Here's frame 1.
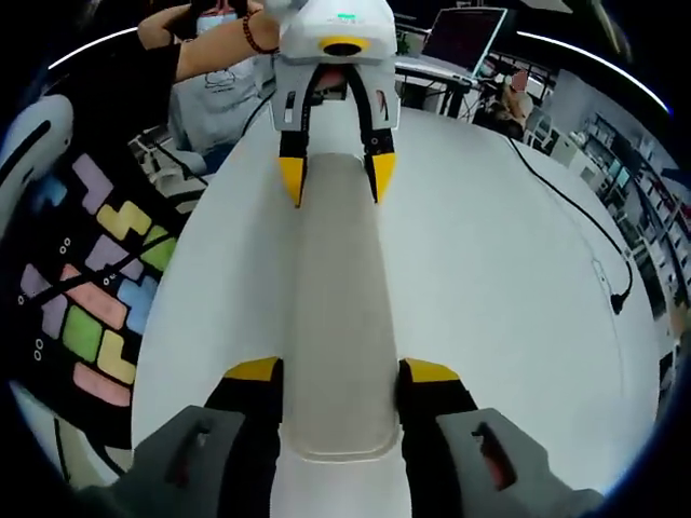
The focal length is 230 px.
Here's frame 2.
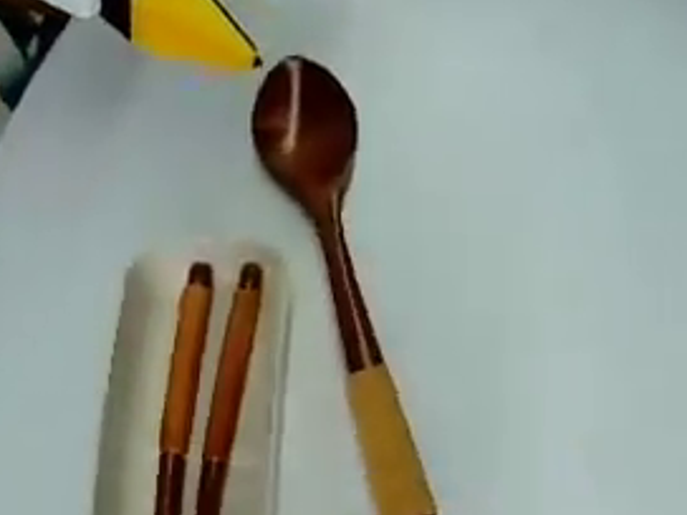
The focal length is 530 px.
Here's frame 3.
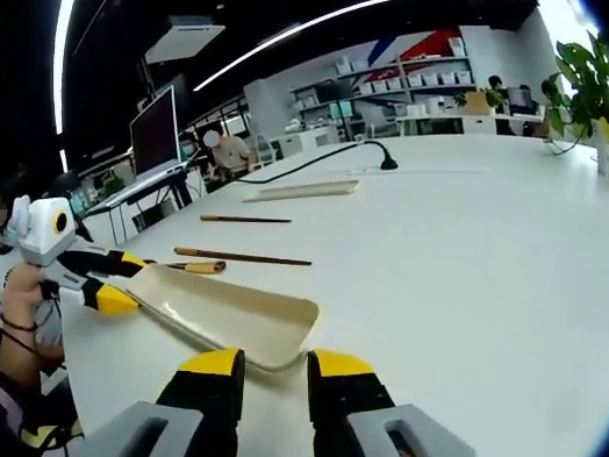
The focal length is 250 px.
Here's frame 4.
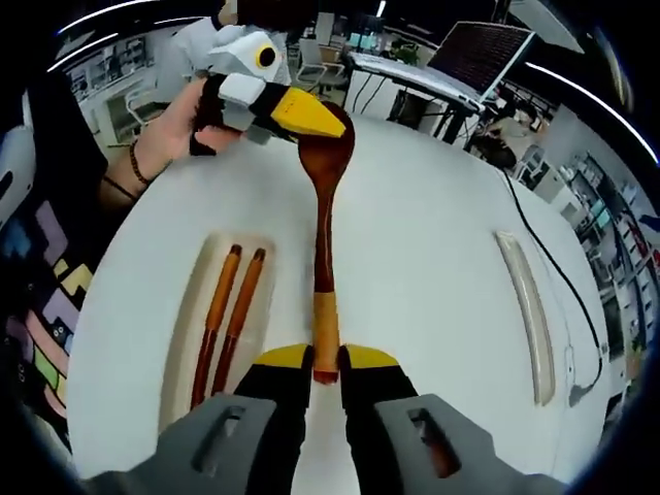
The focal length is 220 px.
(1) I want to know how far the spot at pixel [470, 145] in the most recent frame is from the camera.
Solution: Roughly 66.7 inches
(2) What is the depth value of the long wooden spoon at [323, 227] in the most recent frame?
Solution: Roughly 5.1 inches
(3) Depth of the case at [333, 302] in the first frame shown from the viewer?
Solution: Roughly 4.3 inches
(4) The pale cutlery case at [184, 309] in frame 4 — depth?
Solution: Roughly 4.3 inches
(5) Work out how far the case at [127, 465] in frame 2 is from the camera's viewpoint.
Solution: Roughly 5.9 inches
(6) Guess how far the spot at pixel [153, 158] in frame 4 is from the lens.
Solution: Roughly 6.3 inches
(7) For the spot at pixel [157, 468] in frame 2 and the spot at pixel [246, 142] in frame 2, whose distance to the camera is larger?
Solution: The spot at pixel [246, 142] in frame 2
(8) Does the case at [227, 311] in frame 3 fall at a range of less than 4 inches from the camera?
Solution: No
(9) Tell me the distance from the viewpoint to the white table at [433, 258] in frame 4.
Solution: Roughly 7.1 inches
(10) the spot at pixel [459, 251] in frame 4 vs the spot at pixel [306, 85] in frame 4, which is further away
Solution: The spot at pixel [306, 85] in frame 4
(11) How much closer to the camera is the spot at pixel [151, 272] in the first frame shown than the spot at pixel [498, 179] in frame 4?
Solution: 7.7 inches
